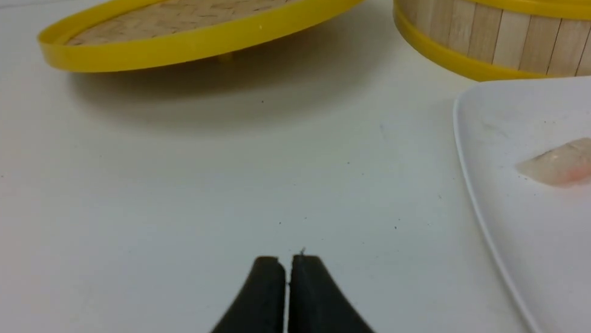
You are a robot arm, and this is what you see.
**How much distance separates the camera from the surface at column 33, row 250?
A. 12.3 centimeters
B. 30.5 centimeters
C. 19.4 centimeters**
B

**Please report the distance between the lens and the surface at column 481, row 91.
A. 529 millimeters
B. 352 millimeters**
B

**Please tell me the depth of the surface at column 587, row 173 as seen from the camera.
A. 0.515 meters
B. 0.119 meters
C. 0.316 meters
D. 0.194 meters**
C

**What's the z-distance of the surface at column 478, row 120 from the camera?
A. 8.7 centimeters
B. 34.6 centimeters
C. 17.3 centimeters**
B

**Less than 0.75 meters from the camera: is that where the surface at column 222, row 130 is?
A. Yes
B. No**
A

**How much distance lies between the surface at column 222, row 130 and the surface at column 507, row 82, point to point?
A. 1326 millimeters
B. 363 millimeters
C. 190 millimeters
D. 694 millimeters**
C

